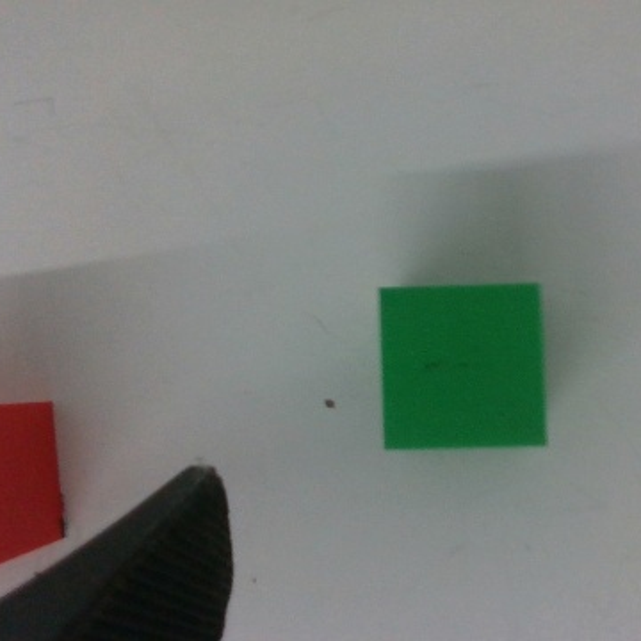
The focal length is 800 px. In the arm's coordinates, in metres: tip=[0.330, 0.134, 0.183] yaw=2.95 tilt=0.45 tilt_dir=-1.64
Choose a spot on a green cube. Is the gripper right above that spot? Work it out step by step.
Green cube: at (463, 367)
Going straight down, the gripper lands at: (475, 453)
Offset right in the image ≈ -0.004 m
Offset up in the image ≈ 0.029 m
Image right, in the arm's axes = (cos(yaw), sin(yaw)) = (cos(2.95), sin(2.95)) = (-0.982, 0.190)
Image up, in the arm's axes = (-sin(yaw), cos(yaw)) = (-0.190, -0.982)
Move = offset right × image right + offset up × image up = -0.004 × (-0.982, 0.190) + 0.029 × (-0.190, -0.982) = (-0.002, -0.029) m
Target = tip + move = (0.330, 0.134) + (-0.002, -0.029) = (0.328, 0.105) m
Length of the move = √((-0.002)² + (-0.029)²) = 0.029 m
Lined up (within 0.02 m)? 0.029 ≥ 0.02, so no
